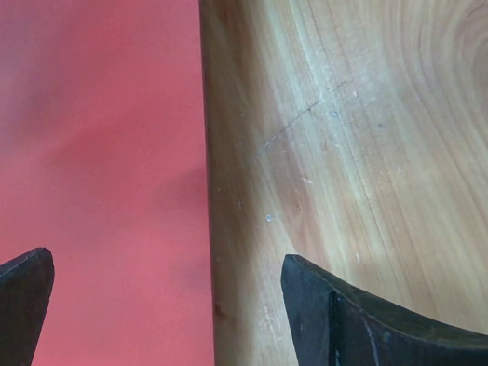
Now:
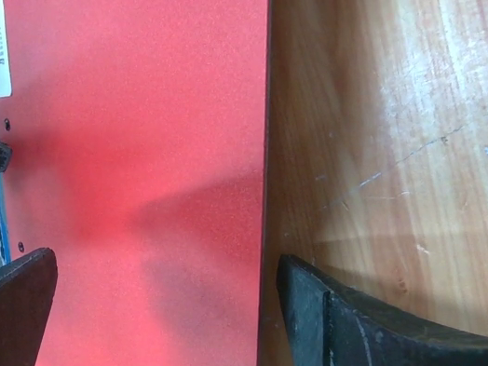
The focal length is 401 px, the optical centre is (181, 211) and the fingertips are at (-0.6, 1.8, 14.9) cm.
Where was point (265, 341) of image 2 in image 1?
[214, 275]
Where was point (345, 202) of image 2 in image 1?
[256, 159]
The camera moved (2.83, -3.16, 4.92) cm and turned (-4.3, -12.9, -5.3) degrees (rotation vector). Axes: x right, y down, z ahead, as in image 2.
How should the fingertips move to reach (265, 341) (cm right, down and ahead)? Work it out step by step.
Match in image 1: (214, 275)
Lens distortion: small
Without the rotation = (214, 275) rotated by (4.3, 12.9, 5.3) degrees = (302, 254)
Disparity in y = 254 - 341 = -87 px
Pixels from centre = 254 - 211 = 43 px
Depth = (focal length × move down - pixels from centre × move ahead) / disparity = (401 × (-3.16) - 43 × 4.92) / (-87) = (-1267.16 - 211.56) / (-87) = -1478.72 / (-87) = 17.0 cm
Right of the camera = (x - centre x) × depth / focal length = (265 - 181) × 17.0 / 401 = 3.6 cm
Down from the camera = (y - centre y) × depth / focal length = (341 - 211) × 17.0 / 401 = 5.5 cm
Offset = (right, down, depth) - fingertips = (3.6, 5.5, 17.0) - (-0.6, 1.8, 14.9) = (4.2, 3.7, 2.1) cm
Between the fingers? no
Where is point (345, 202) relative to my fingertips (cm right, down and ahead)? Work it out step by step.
Match in image 1: (256, 159)
Lens distortion: small
Without the rotation = (256, 159) rotated by (4.3, 12.9, 5.3) degrees = (363, 135)
Disparity in y = 135 - 202 = -67 px
Pixels from centre = 135 - 211 = -76 px
Depth = (focal length × move down - pixels from centre × move ahead) / disparity = (401 × (-3.16) - (-76) × 4.92) / (-67) = (-1267.16 - (-373.92)) / (-67) = -893.24 / (-67) = 13.3 cm
Right of the camera = (x - centre x) × depth / focal length = (345 - 181) × 13.3 / 401 = 5.4 cm
Down from the camera = (y - centre y) × depth / focal length = (202 - 211) × 13.3 / 401 = -0.3 cm
Offset = (right, down, depth) - fingertips = (5.4, -0.3, 13.3) - (-0.6, 1.8, 14.9) = (6.0, -2.1, -1.6) cm
Between the fingers? no
